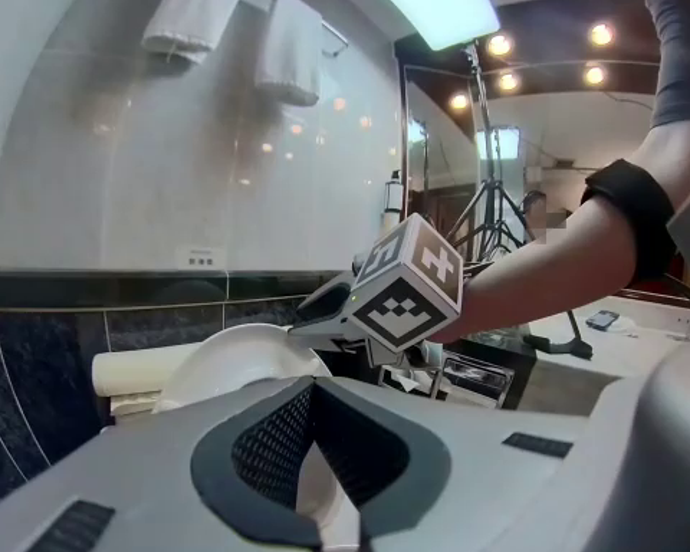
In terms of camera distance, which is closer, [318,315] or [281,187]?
[318,315]

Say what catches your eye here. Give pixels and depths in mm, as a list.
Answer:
- seat (237, 355): 265 mm

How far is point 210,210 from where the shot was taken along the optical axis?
36.3 centimetres

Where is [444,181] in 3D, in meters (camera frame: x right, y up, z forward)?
(0.586, 0.532, 1.162)

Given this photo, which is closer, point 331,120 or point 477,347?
point 477,347

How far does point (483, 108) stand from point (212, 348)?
994 mm

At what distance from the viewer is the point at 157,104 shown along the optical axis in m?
0.24

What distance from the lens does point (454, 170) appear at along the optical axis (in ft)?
3.70

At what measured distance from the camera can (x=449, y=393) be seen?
0.46 metres

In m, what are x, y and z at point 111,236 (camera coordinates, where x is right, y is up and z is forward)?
(-0.381, 0.064, 0.234)

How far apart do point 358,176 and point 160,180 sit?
0.57 meters

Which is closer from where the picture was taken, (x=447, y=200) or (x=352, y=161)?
(x=352, y=161)

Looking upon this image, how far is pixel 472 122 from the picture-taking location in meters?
1.00

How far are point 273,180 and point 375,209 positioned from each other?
42.0cm

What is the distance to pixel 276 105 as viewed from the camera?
423mm

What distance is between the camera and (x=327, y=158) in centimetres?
56.9

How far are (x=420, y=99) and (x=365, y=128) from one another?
58.9cm

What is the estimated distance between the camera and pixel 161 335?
1.048ft
